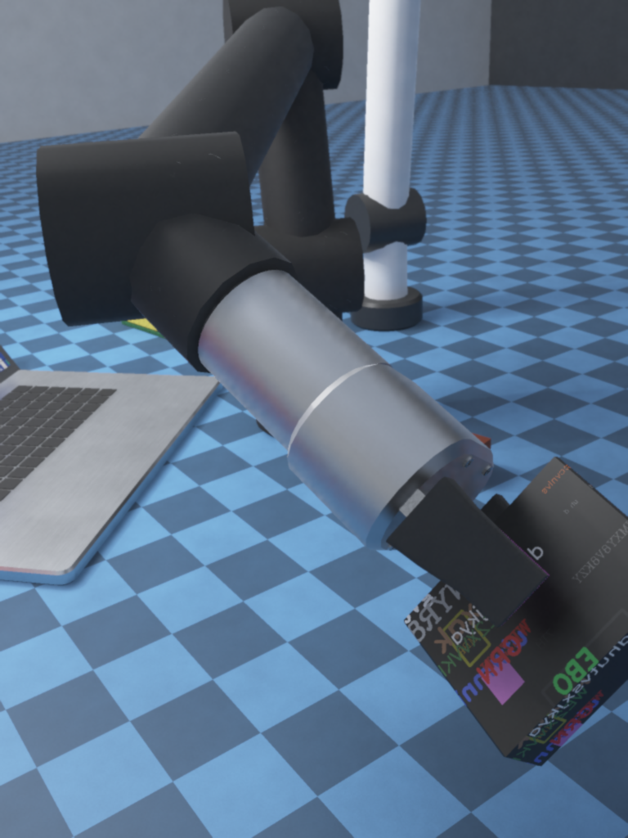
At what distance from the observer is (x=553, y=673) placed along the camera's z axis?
0.938 feet

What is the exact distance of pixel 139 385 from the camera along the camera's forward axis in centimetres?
88.3

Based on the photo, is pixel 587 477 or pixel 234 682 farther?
pixel 587 477

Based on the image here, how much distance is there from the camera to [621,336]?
3.202 feet

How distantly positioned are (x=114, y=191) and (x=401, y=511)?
0.614ft

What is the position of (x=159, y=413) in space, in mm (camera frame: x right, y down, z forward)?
(-148, -5, 817)

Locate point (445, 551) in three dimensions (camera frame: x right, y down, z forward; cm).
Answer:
(4.3, 4.4, 28.2)

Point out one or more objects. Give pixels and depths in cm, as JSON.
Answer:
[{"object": "box", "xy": [550, 632], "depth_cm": 29.2}]

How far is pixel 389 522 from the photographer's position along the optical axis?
29.8cm

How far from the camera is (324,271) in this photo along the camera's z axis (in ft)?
2.352

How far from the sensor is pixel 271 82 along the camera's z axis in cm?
55.0

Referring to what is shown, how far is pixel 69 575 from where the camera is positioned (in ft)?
1.932

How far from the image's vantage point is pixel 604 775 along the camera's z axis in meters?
0.423

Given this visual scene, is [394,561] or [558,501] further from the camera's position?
[394,561]

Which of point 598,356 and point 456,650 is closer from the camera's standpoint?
point 456,650

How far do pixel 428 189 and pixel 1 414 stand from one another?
1.260m

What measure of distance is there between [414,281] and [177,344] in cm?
88.6

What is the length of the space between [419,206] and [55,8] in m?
2.600
